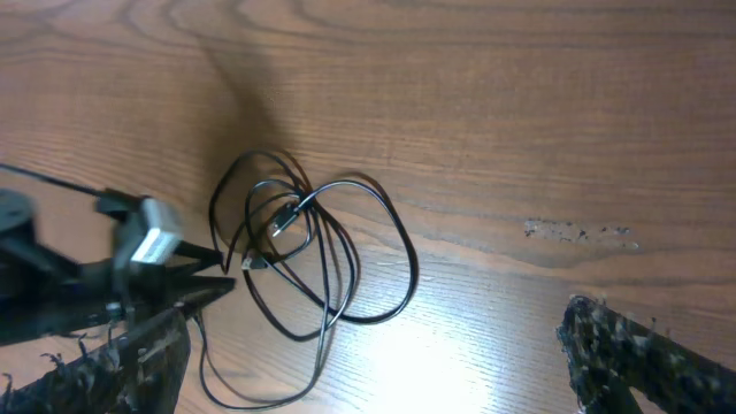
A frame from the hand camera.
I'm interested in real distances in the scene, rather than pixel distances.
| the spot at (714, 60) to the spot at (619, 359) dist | 12 inches. |
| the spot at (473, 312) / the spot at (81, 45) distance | 26 inches. |
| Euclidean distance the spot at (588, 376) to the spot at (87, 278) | 14 inches. |
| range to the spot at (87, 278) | 12 inches. |
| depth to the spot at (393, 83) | 14 inches. |
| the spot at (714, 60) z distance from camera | 10 inches. |
